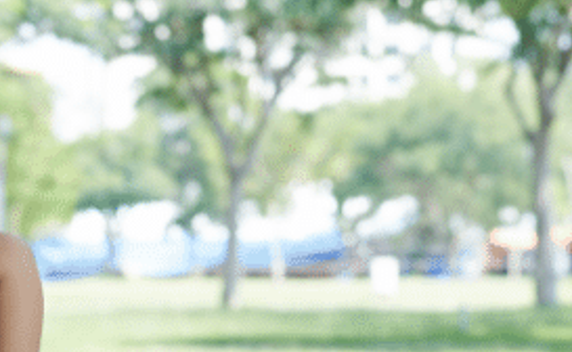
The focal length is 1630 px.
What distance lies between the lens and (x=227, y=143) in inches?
1421

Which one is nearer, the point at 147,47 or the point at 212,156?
the point at 147,47

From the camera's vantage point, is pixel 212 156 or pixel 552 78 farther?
pixel 212 156

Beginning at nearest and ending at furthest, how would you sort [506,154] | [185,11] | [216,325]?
[216,325]
[185,11]
[506,154]

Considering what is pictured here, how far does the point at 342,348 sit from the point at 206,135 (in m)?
55.5

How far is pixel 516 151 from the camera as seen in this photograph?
7534 cm

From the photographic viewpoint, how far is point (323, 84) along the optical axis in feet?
111

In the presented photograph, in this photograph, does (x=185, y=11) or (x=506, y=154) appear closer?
(x=185, y=11)

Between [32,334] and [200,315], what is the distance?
26004 millimetres

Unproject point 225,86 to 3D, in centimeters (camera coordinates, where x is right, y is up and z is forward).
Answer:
(-135, 197, 3634)

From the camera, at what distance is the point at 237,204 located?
3609 centimetres

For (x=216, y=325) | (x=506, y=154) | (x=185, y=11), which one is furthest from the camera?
(x=506, y=154)

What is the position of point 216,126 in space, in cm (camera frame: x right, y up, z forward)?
(-151, 107, 3564)

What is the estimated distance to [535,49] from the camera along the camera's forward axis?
29.1 metres

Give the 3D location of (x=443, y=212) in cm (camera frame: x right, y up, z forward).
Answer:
(766, -179, 7977)

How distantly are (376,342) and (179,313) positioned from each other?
35.4ft

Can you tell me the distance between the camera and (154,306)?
35.6m

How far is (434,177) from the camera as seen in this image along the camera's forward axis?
76331 mm

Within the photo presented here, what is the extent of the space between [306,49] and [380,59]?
1.99m

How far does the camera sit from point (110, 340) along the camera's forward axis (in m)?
21.6

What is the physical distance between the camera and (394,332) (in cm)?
2452

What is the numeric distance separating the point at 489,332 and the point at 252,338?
12.5 feet

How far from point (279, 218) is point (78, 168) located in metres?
11.3
